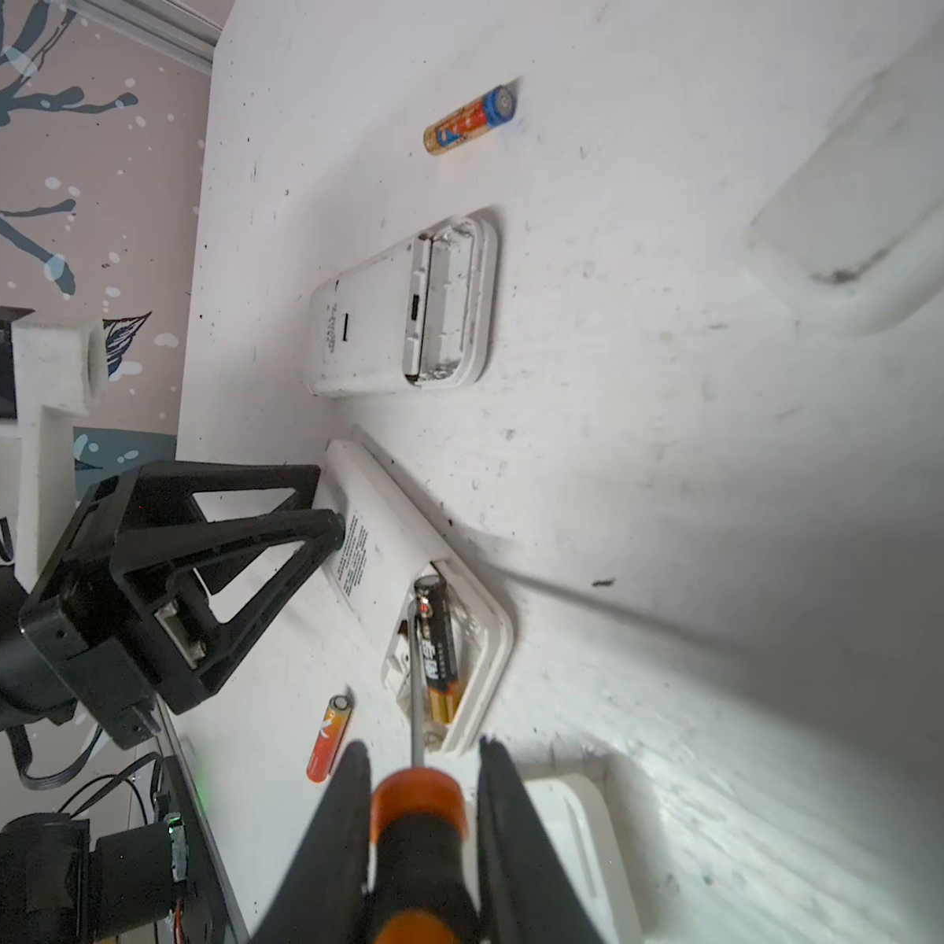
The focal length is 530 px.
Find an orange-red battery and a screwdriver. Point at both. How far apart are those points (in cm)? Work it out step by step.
Orange-red battery: pixel (337, 716), depth ≈ 23.5 cm
Screwdriver: pixel (421, 909), depth ≈ 6.0 cm
Offset across the image ≈ 6.9 cm
Depth offset = 23.5 - 6.0 = 17.5 cm
Total distance = √(offset across the image² + depth offset²) = √(6.9² + 17.5²) = 18.8 cm
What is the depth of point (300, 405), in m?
0.32
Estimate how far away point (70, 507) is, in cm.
20.4
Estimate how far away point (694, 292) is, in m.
0.12
